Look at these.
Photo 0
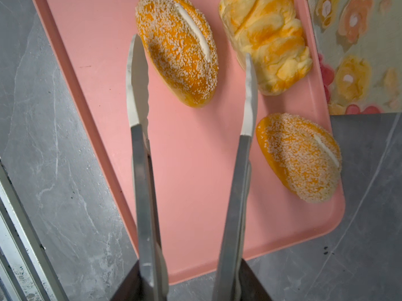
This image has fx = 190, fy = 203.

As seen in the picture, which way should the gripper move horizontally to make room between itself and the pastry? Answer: left
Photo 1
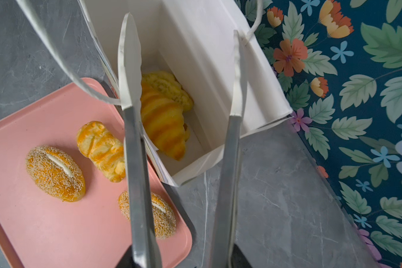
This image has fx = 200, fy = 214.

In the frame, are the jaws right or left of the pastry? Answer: right
